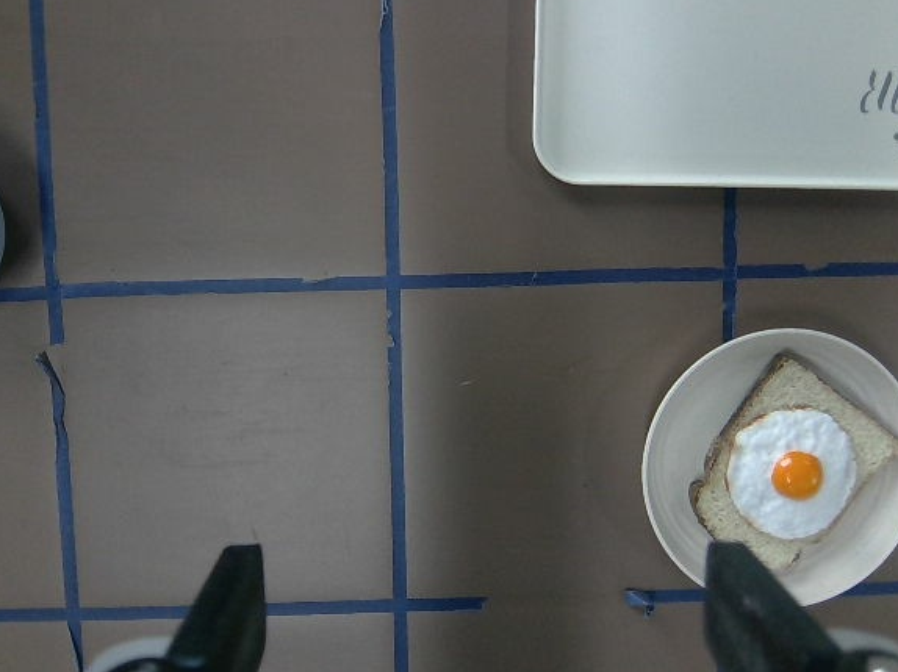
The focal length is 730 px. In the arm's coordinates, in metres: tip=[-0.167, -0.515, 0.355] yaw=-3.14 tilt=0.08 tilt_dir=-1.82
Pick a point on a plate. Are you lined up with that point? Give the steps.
Plate: pixel (704, 397)
Going straight down, the gripper lands at: (433, 367)
Offset right in the image: about 0.194 m
Offset up in the image: about -0.025 m
Image right, in the arm's axes = (cos(yaw), sin(yaw)) = (cos(-3.14), sin(-3.14)) = (-1.000, -0.002)
Image up, in the arm's axes = (-sin(yaw), cos(yaw)) = (0.002, -1.000)
Move = offset right * image right + offset up * image up = 0.194 * (-1.000, -0.002) + (-0.025) * (0.002, -1.000) = (-0.194, 0.025) m
Goal = tip + move = (-0.167, -0.515) + (-0.194, 0.025) = (-0.361, -0.490) m
Length of the move = sqrt((-0.194)^2 + 0.025^2) = 0.196 m
Lined up (within 0.02 m)? 0.196 >= 0.02, so no
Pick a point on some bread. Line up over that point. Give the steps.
Bread: pixel (787, 385)
Going straight down, the gripper lands at: (433, 367)
Offset right in the image: about 0.246 m
Offset up in the image: about -0.015 m
Image right, in the arm's axes = (cos(yaw), sin(yaw)) = (cos(-3.14), sin(-3.14)) = (-1.000, -0.002)
Image up, in the arm's axes = (-sin(yaw), cos(yaw)) = (0.002, -1.000)
Move = offset right * image right + offset up * image up = 0.246 * (-1.000, -0.002) + (-0.015) * (0.002, -1.000) = (-0.246, 0.015) m
Goal = tip + move = (-0.167, -0.515) + (-0.246, 0.015) = (-0.413, -0.500) m
Length of the move = sqrt((-0.246)^2 + 0.015^2) = 0.246 m
Lined up before moving (within 0.02 m)? 0.246 >= 0.02, so no
